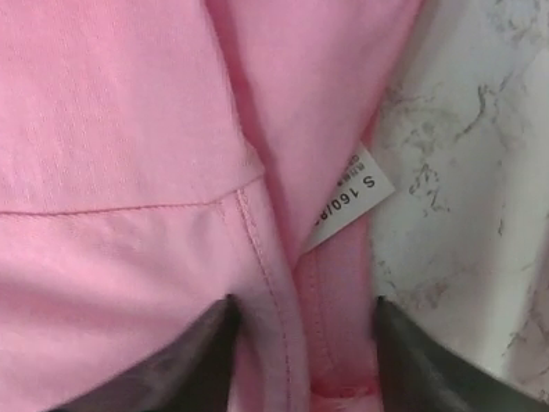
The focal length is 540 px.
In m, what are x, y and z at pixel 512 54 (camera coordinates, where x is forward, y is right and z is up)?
(0.129, 0.058, 0.037)

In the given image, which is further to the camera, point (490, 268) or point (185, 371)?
point (490, 268)

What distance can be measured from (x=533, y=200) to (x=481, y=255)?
0.064 ft

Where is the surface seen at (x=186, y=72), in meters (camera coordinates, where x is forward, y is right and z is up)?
(0.130, -0.020, 0.031)

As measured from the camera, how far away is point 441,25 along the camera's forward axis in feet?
0.43

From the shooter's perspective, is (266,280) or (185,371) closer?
(185,371)

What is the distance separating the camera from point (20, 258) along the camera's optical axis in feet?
0.48

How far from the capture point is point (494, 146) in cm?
13.5

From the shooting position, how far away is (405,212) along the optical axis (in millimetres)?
142

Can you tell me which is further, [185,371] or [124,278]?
[124,278]

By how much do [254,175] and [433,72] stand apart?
51 millimetres

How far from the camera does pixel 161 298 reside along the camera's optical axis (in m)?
0.14

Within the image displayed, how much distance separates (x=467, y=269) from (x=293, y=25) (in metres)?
0.08

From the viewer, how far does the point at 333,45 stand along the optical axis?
0.403 ft

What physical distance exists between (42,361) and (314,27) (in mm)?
115

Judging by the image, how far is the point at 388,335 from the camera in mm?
125

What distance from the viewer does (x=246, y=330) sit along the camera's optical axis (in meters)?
0.14

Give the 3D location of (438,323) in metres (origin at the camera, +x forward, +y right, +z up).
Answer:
(0.148, 0.046, -0.033)

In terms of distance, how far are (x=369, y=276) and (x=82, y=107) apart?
0.09m

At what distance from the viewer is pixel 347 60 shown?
0.12m

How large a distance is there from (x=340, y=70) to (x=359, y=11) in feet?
0.04
